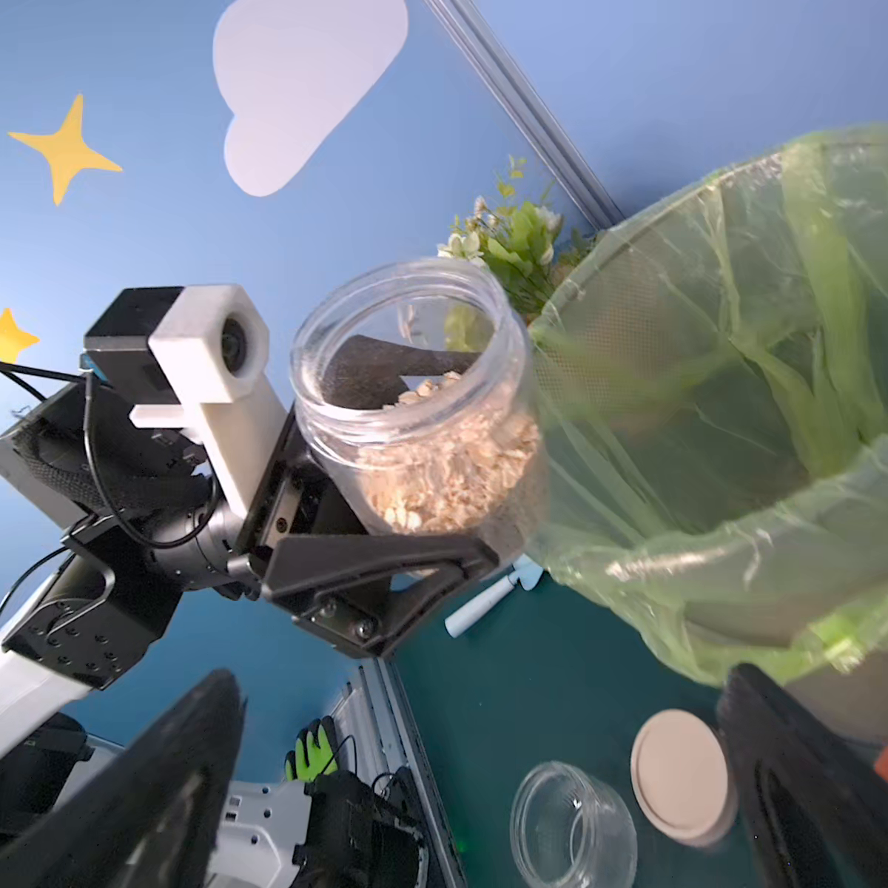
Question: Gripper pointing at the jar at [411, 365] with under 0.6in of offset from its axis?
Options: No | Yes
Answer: No

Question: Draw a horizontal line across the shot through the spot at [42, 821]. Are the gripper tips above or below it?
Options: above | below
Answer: above

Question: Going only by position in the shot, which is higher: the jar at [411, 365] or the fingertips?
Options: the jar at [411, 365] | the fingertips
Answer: the jar at [411, 365]

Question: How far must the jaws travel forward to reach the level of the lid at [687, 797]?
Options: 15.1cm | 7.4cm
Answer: 15.1cm

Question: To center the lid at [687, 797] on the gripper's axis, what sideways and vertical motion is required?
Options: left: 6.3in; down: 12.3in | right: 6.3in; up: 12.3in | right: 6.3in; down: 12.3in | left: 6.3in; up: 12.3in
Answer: right: 6.3in; down: 12.3in

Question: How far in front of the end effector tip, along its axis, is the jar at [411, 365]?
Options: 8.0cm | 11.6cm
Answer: 11.6cm

